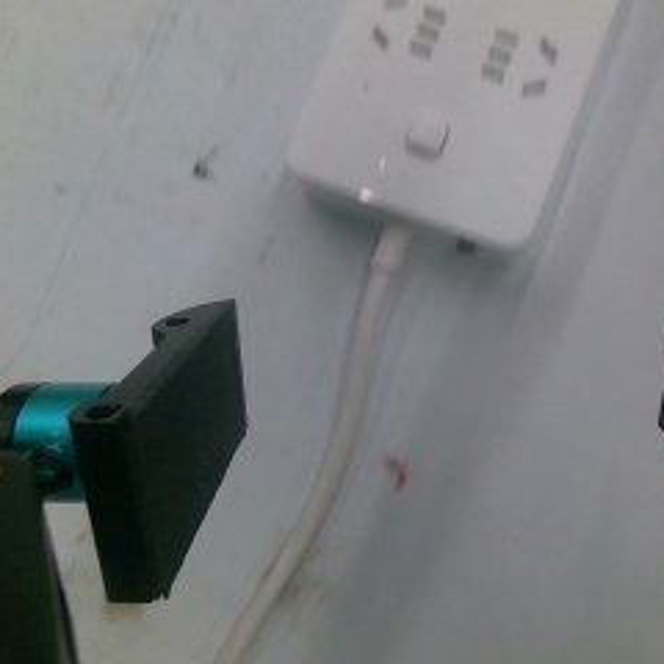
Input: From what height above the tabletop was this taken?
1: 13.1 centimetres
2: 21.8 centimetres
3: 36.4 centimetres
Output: 2: 21.8 centimetres
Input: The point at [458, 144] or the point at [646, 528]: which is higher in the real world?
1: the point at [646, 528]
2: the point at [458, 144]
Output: 2: the point at [458, 144]
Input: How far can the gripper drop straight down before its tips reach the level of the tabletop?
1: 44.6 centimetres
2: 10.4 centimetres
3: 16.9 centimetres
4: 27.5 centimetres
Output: 2: 10.4 centimetres
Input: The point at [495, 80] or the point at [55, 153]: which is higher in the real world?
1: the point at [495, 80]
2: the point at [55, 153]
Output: 1: the point at [495, 80]
